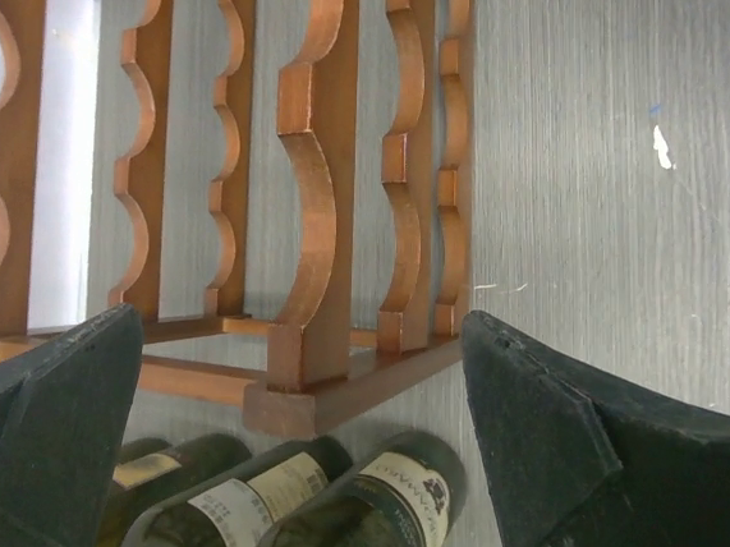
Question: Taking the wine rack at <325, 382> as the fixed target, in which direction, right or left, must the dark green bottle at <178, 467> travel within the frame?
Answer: right

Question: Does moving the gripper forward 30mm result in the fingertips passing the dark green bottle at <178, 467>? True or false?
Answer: false

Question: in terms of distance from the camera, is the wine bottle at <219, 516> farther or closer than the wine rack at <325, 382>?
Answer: farther

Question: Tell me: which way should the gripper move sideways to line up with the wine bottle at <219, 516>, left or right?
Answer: left

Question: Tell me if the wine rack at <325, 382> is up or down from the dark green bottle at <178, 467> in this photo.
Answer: up

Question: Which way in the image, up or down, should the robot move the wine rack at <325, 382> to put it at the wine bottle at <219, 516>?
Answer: down

